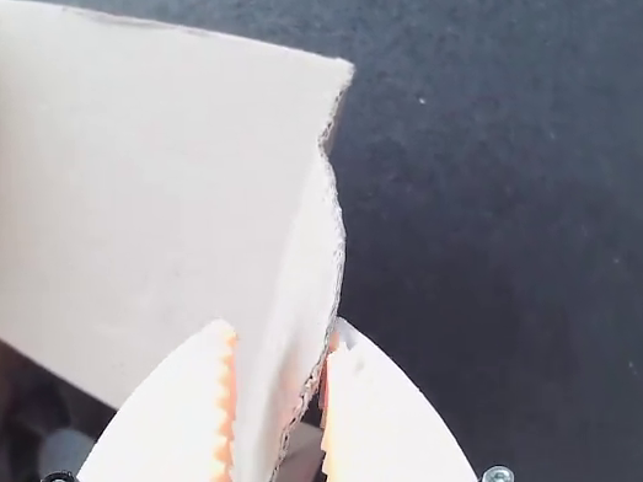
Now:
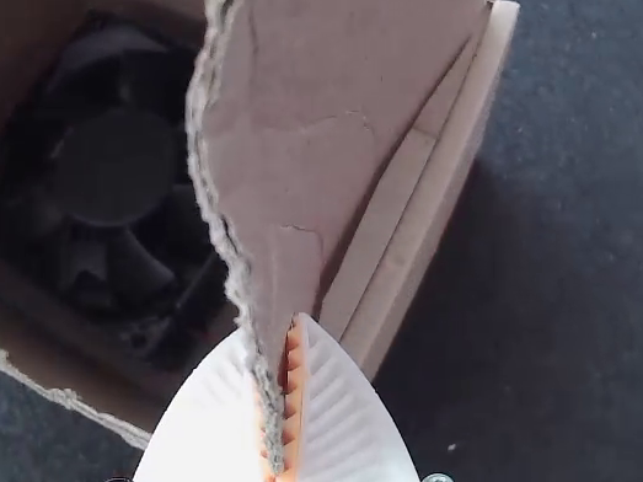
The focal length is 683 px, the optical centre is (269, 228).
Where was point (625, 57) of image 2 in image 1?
[488, 329]
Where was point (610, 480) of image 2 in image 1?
out of view
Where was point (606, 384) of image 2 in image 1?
out of view
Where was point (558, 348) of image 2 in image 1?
out of view
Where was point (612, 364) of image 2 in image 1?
out of view
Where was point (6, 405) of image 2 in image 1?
out of view
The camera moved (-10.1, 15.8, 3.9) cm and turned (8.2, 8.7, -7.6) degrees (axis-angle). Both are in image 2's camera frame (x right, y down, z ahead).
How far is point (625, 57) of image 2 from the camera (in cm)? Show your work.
In image 1: (488, 329)
Lens distortion: too large to triangulate
Depth ≈ 22.8 cm
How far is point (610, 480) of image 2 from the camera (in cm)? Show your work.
In image 1: out of view, so can't triangulate
Depth ≈ 18.1 cm
